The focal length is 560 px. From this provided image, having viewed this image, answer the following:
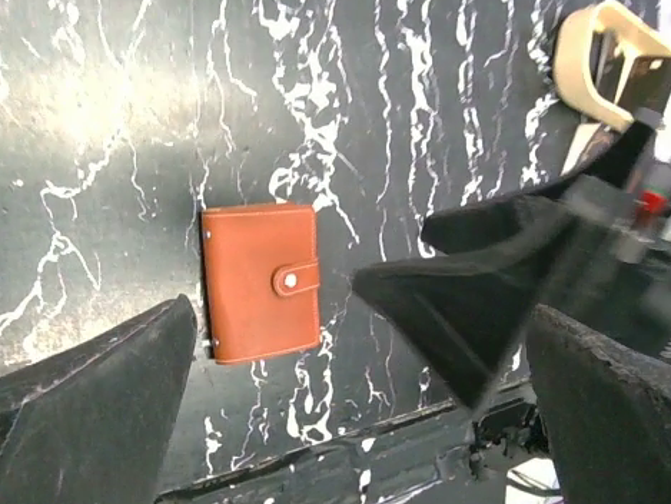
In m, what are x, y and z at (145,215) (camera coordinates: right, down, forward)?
(-0.119, -0.023, 0.358)

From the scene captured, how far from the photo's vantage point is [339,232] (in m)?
0.438

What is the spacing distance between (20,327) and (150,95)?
15.6 centimetres

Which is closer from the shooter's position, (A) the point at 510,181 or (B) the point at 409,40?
(B) the point at 409,40

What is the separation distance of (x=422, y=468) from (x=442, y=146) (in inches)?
11.52

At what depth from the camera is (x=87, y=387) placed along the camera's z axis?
0.096 m

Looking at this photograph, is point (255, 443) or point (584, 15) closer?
point (255, 443)

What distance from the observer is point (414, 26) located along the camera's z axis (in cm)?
46.0

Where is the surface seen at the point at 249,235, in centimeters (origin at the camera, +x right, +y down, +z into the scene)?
(-5.7, -1.1, 37.8)

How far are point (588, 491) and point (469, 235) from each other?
17.7cm

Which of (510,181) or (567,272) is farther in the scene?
(510,181)

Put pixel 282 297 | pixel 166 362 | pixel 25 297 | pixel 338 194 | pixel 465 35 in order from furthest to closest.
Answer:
pixel 465 35 → pixel 338 194 → pixel 282 297 → pixel 25 297 → pixel 166 362

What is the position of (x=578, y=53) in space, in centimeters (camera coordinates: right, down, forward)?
(24.0, -19.6, 53.7)

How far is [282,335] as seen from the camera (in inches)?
15.66

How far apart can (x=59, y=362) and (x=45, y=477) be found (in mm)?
23

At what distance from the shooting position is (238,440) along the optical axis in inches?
16.06

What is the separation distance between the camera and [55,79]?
32.4 cm

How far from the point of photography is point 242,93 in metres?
0.385

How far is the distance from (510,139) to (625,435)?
483 millimetres

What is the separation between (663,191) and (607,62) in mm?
483

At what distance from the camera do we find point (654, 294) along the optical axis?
182mm

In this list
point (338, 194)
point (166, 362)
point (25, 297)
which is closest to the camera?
point (166, 362)

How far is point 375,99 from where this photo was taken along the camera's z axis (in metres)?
0.445
